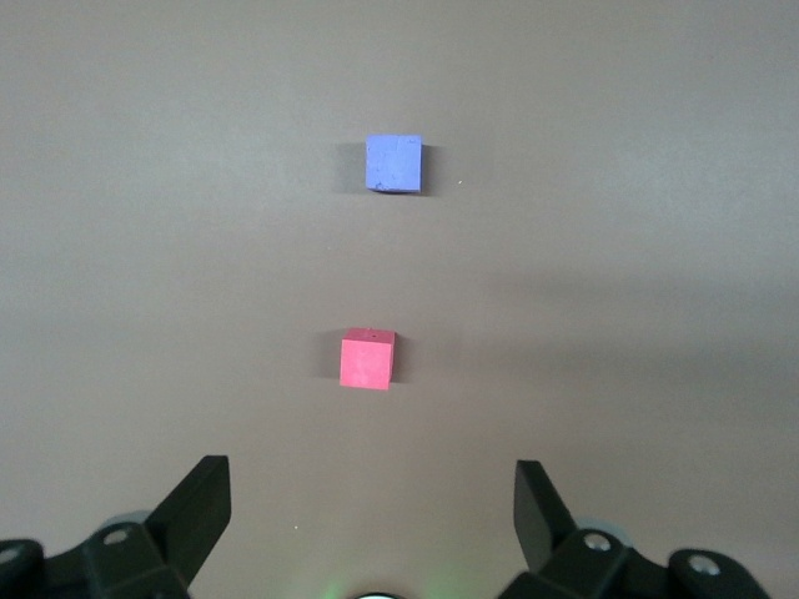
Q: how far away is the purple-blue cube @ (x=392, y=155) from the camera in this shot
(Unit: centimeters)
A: 54 centimetres
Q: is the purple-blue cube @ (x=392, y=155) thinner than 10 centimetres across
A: yes
